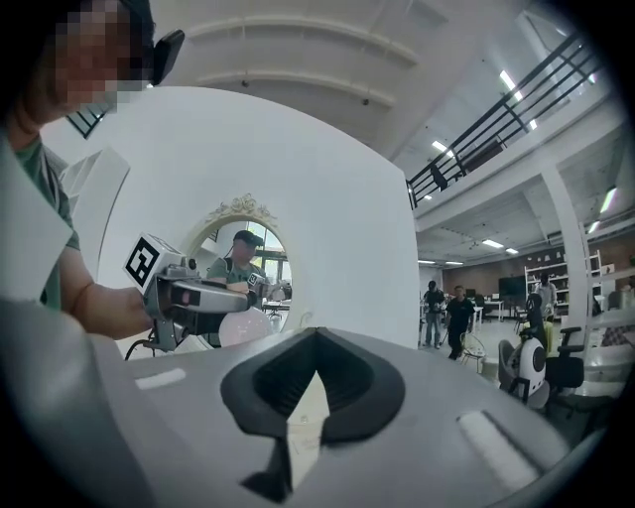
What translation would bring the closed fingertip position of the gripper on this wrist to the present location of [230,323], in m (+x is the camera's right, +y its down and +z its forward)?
(-0.098, 0.032, 0.051)

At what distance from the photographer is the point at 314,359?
9.4cm

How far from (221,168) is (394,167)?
102.3 centimetres

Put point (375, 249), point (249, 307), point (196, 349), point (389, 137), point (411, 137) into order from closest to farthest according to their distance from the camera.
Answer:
point (249, 307) → point (196, 349) → point (375, 249) → point (411, 137) → point (389, 137)

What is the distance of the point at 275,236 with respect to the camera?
1.873 ft

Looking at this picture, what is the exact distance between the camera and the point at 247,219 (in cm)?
56.0

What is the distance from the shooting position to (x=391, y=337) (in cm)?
60.9

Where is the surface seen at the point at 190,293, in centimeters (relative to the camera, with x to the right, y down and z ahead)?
(-14.9, 4.6, 14.1)

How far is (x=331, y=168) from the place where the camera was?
2.354 feet

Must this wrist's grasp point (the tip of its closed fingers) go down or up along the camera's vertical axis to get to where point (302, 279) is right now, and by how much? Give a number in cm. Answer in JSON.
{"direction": "down", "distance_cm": 4.3}

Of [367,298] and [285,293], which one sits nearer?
[285,293]

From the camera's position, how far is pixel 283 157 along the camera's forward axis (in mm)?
663

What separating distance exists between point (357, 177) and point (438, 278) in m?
6.93

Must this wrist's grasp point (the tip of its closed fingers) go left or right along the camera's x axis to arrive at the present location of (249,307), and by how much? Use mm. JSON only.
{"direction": "left", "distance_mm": 78}

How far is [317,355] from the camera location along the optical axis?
0.09 meters

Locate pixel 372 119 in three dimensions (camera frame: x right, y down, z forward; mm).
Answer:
(1666, -4053, 3465)

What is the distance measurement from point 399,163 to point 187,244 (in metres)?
5.67

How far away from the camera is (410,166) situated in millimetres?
4142

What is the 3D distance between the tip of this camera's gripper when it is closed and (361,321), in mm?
569

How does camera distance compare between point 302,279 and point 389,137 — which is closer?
point 302,279

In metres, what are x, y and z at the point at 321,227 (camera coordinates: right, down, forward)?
(0.020, -0.111, 0.627)

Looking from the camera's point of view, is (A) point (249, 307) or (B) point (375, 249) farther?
(B) point (375, 249)

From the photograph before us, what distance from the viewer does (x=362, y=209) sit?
2.311ft

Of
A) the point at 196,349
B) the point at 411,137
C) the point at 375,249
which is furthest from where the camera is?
the point at 411,137

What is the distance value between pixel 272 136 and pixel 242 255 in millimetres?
669

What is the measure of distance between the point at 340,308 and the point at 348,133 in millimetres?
5488

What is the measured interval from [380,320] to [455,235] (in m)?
3.76
